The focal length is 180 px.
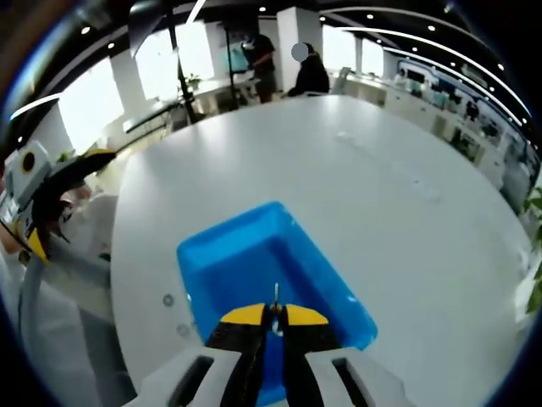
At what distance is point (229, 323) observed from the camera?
7.4 centimetres

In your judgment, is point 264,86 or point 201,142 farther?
point 264,86

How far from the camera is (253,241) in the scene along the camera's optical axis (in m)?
0.212

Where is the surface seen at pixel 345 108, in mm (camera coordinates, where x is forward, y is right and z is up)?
(613, 302, 452)

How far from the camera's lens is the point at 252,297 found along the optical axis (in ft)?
0.586

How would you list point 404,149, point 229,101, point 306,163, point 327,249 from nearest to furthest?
point 327,249
point 306,163
point 404,149
point 229,101

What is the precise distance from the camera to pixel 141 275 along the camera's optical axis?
19.8 centimetres

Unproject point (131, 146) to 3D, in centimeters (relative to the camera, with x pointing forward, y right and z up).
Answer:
(278.2, -308.9, 152.7)

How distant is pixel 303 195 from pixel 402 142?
1.422 feet

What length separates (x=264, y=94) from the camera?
2004 millimetres

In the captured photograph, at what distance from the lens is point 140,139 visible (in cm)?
296.6

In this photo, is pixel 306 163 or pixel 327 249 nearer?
pixel 327 249

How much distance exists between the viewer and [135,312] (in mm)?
161

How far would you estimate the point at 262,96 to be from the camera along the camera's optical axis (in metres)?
2.035

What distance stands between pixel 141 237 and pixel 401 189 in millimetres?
481

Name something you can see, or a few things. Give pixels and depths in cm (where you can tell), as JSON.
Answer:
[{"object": "tweezers", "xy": [275, 295]}, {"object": "blue container", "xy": [271, 264], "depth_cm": 20.3}]

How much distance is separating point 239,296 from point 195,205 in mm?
174

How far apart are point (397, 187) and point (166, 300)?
41.7cm
